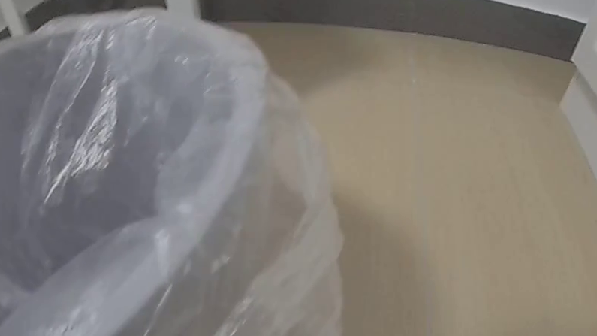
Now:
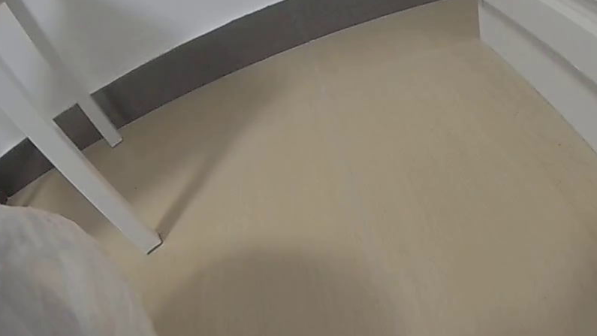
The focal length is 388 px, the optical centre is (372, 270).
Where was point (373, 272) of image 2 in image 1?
[417, 254]
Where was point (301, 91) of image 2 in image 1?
[392, 72]
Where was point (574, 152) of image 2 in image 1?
out of view
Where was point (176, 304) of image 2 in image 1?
hidden
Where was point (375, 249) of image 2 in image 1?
[424, 236]
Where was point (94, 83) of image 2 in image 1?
out of view
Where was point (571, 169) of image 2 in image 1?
out of view
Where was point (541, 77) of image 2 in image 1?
out of view
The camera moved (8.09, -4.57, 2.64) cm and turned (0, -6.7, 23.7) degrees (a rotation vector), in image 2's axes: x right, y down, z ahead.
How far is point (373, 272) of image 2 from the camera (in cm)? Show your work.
In image 1: (417, 254)
Lens distortion: small
Corrected for the turn = (417, 254) rotated by (0, 6.7, -23.7) degrees = (452, 227)
Disparity in x = 452 - 373 = 79 px
Pixels from centre = 452 - 372 = 80 px
Depth = (focal length * move right - pixels from centre * move ahead) / disparity = (388 * 8.09 - 80 * 2.64) / 79 = (3138.92 - 211.2) / 79 = 2927.72 / 79 = 37.1 cm
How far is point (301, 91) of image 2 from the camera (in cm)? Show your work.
In image 1: (392, 72)
Lens distortion: too large to triangulate
Depth by eye ~ 58.7 cm
